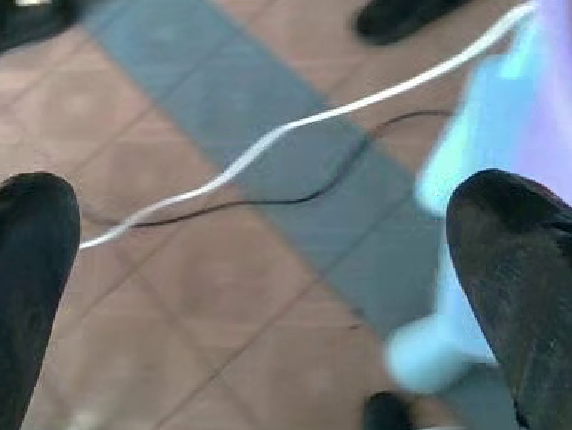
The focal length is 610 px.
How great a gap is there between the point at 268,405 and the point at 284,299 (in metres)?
0.140

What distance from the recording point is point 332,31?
941 mm

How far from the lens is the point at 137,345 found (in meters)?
0.850

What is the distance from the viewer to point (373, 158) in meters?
0.888

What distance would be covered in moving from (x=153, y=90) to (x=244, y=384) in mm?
471

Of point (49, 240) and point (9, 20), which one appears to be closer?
point (49, 240)

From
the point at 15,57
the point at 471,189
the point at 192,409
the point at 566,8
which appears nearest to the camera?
the point at 471,189

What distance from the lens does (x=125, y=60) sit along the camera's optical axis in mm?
966

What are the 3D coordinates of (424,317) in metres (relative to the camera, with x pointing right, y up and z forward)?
(0.179, -0.134, 0.823)

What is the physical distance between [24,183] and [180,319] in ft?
2.600

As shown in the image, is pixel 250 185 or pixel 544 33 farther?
pixel 250 185

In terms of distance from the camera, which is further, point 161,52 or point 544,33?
point 161,52

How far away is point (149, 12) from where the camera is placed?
3.231ft

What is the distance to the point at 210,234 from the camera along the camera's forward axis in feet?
2.898

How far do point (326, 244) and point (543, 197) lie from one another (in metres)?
0.780

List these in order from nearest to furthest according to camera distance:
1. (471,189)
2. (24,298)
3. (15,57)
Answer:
(24,298) < (471,189) < (15,57)

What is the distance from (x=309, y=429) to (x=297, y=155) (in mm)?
377

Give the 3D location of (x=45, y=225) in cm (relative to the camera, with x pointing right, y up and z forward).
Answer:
(-3.5, -0.2, 8.5)

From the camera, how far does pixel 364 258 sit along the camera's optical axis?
2.812ft

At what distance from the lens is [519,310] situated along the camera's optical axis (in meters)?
0.085

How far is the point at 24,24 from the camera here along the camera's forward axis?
3.127 ft

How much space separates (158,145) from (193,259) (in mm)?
191

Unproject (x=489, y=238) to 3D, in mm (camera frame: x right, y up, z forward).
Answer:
(30, -3, 92)
